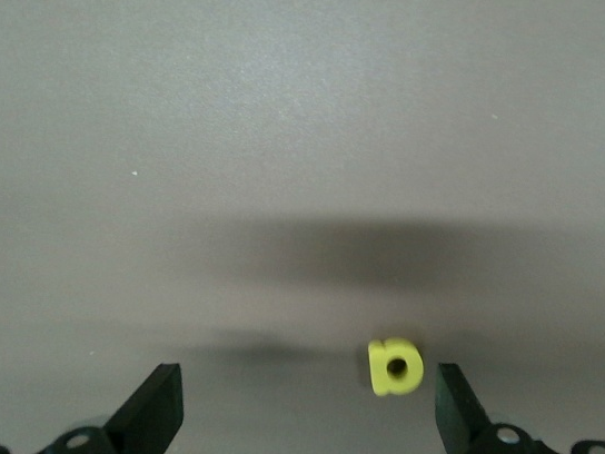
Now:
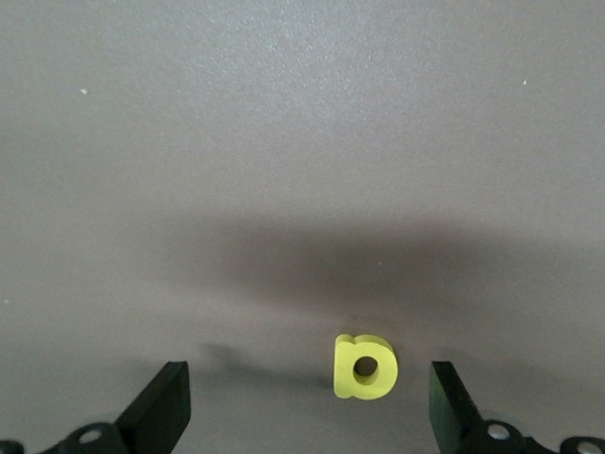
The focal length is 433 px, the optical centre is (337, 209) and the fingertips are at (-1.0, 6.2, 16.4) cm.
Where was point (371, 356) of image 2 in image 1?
[400, 357]
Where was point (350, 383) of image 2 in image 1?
[386, 381]
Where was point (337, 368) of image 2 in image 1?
[373, 370]
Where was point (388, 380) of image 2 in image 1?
[417, 375]
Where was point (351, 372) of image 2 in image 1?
[386, 372]
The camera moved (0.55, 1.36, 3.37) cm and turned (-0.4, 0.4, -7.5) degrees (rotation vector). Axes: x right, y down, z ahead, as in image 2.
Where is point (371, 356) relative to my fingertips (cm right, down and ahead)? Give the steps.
Same point in image 1: (400, 357)
Lens distortion: small
Corrected for the turn = (400, 357) rotated by (0.4, -0.4, 7.5) degrees = (377, 360)
Disparity in x = 377 - 371 = 6 px, too small to triangulate
Depth by eye: about 16.6 cm
Right of the camera = (x - centre x) * depth / focal length = (371 - 337) * 16.6 / 433 = 1.3 cm
Down from the camera = (y - centre y) * depth / focal length = (356 - 209) * 16.6 / 433 = 5.6 cm
From the fingertips = (right, down, depth) - fingertips = (1.3, 5.6, 16.6) - (-1.0, 6.2, 16.4) = (2.3, -0.6, 0.2) cm
Between the fingers? maybe
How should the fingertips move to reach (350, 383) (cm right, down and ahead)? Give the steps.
Same point in image 1: (386, 381)
Lens distortion: small
Corrected for the turn = (386, 381) rotated by (0.4, -0.4, 7.5) degrees = (360, 382)
Disparity in x = 360 - 350 = 10 px
Pixels from centre = 360 - 337 = 23 px
Depth = (focal length * move right - pixels from centre * move ahead) / disparity = (433 * 0.55 - 23 * 3.37) / 10 = (238.15 - 77.51) / 10 = 160.64 / 10 = 16.1 cm
Right of the camera = (x - centre x) * depth / focal length = (350 - 337) * 16.1 / 433 = 0.5 cm
Down from the camera = (y - centre y) * depth / focal length = (383 - 209) * 16.1 / 433 = 6.5 cm
From the fingertips = (right, down, depth) - fingertips = (0.5, 6.5, 16.1) - (-1.0, 6.2, 16.4) = (1.5, 0.3, -0.3) cm
Between the fingers? yes
